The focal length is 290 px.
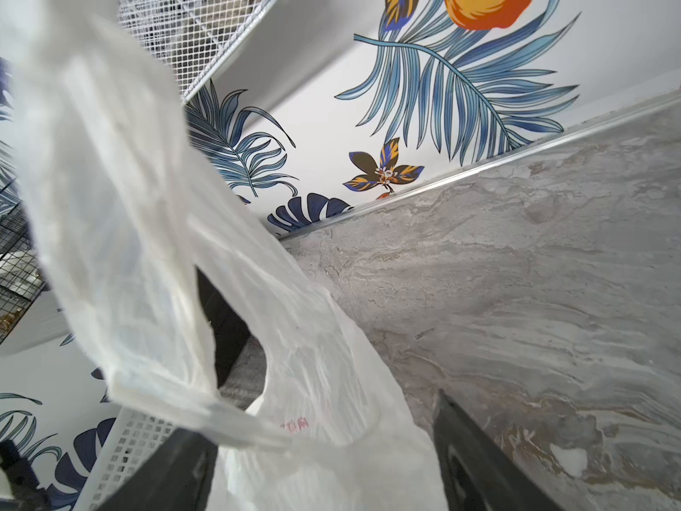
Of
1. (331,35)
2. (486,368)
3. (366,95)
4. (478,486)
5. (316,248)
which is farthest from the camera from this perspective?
(316,248)

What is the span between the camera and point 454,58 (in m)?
0.34

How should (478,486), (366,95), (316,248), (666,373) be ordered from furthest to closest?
1. (316,248)
2. (366,95)
3. (666,373)
4. (478,486)

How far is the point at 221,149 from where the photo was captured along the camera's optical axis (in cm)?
50.8

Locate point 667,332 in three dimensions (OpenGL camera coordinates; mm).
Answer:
(243, -53, -224)

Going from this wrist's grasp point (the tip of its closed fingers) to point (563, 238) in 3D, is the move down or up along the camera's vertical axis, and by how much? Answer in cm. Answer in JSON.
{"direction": "up", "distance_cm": 6.5}

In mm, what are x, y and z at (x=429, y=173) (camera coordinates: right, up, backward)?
(146, 127, -477)

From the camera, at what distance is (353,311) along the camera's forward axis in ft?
1.36

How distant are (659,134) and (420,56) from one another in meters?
0.25

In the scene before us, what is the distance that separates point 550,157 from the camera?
356 mm

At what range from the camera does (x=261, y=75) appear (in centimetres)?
38.6

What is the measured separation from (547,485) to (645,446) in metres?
0.07

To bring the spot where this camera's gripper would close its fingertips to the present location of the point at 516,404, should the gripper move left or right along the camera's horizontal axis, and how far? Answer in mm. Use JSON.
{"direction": "right", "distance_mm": 154}

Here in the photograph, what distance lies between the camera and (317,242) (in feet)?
1.84

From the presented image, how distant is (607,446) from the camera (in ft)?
0.70

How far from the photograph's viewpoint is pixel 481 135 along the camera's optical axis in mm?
409

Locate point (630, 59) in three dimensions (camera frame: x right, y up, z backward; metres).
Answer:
(0.308, 0.194, -0.314)

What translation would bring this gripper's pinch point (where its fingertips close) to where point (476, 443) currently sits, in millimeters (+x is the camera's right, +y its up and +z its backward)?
(37, 5, 23)

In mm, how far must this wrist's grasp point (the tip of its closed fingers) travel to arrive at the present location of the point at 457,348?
248

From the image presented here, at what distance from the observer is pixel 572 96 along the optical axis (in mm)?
352

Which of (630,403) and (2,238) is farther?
(2,238)

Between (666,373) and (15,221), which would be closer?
(666,373)

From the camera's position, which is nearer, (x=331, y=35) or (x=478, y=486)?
(x=478, y=486)

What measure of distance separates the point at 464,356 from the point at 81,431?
84.1cm

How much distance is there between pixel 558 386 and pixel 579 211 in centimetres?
16.8

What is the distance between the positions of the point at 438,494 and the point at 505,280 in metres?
0.20

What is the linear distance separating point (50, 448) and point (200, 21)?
841mm
